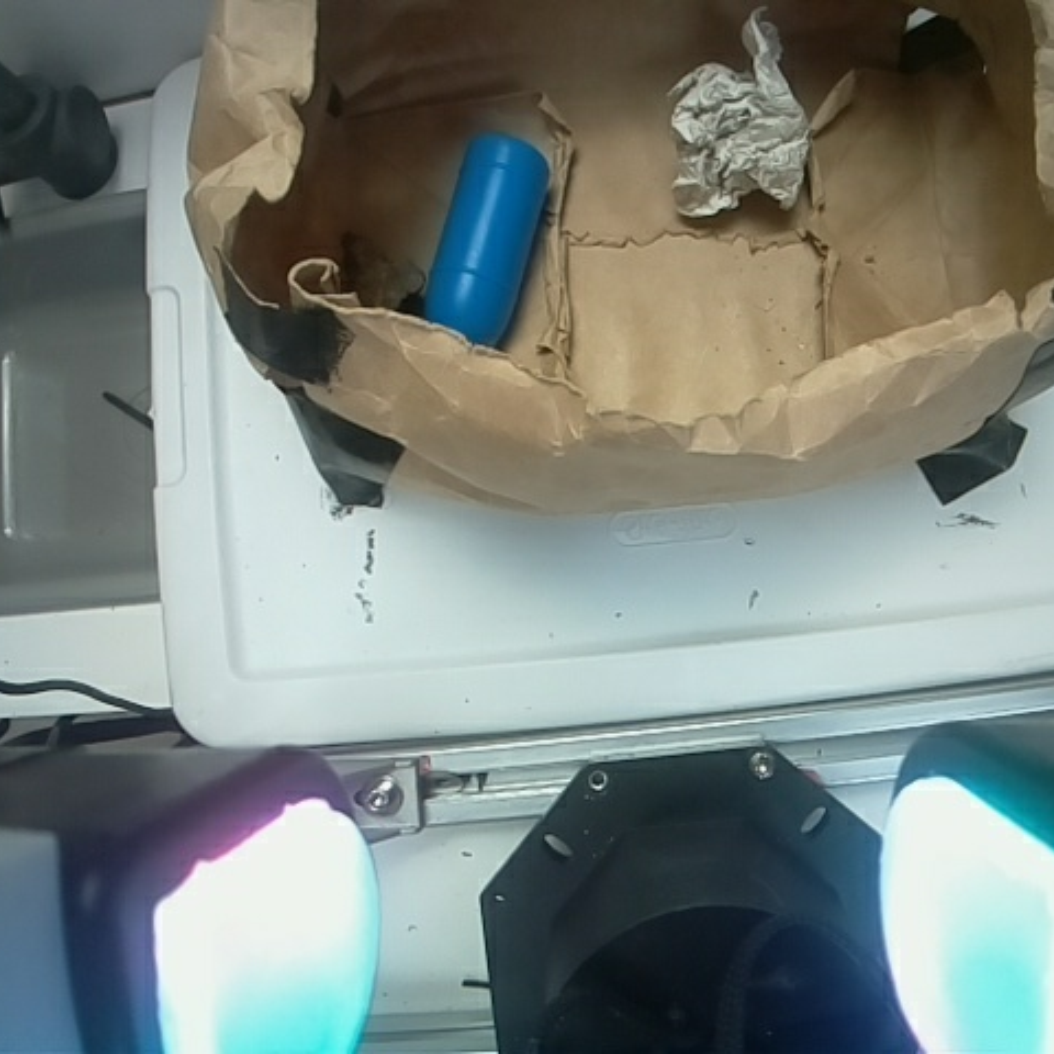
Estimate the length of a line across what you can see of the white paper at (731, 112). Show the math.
Physical size ≈ 4.8 cm
Endpoints: (670, 119), (801, 106)
Apparent size = √((801 − 670)² + (119 − 106)²) = 132 px
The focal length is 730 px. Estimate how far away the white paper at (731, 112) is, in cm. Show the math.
Distance = focal length × physical size / apparent size = 730 × 4.8 / 132 = 26.5 cm
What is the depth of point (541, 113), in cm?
28.8
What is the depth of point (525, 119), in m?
0.29
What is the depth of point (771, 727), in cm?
27.4
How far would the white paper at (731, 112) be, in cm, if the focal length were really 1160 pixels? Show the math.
Distance = focal length × physical size / apparent size = 1160 × 4.8 / 132 = 42.2 cm
